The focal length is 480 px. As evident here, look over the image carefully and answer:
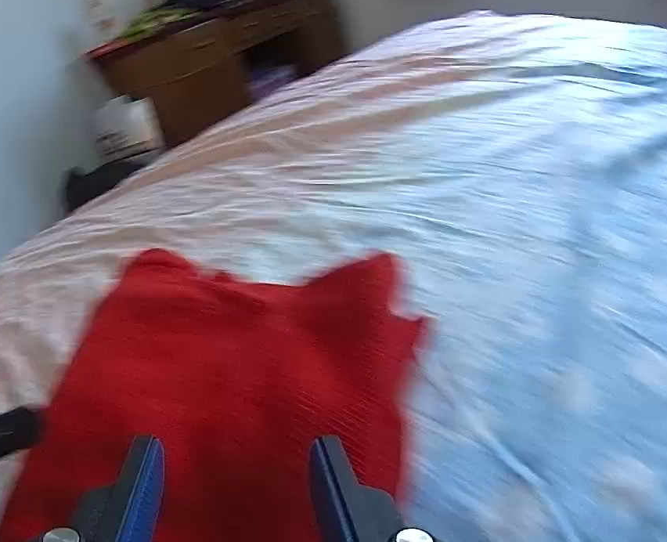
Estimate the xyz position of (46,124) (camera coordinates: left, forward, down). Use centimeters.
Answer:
(117.6, 172.3, -66.5)

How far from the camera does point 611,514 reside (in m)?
0.144

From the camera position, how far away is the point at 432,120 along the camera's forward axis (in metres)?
0.501

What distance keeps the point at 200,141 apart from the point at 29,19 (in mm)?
1688

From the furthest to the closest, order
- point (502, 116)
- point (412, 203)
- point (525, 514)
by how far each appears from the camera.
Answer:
point (502, 116) → point (412, 203) → point (525, 514)

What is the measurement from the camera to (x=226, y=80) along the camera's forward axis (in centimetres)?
182.7

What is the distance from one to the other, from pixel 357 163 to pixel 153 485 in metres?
0.389

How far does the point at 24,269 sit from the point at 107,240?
0.105 m

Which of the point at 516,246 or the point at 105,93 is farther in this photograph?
the point at 105,93

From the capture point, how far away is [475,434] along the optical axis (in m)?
0.191

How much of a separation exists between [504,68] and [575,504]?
623 millimetres

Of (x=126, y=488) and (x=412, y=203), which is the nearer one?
(x=126, y=488)

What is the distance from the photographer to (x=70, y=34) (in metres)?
1.725

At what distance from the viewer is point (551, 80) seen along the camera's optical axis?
0.568 metres

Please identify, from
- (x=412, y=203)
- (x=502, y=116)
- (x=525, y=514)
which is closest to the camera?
(x=525, y=514)

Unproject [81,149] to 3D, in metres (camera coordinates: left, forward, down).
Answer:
(1.086, 1.890, -0.568)

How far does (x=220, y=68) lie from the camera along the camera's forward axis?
179.3 cm

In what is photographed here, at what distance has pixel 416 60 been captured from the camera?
0.736 metres

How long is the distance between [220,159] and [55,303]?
25.8 centimetres

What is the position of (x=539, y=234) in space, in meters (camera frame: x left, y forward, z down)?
(-0.136, 0.298, -0.026)

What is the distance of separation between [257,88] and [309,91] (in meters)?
1.389

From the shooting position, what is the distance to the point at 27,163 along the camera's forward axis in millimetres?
1684

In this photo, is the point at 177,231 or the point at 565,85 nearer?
the point at 177,231
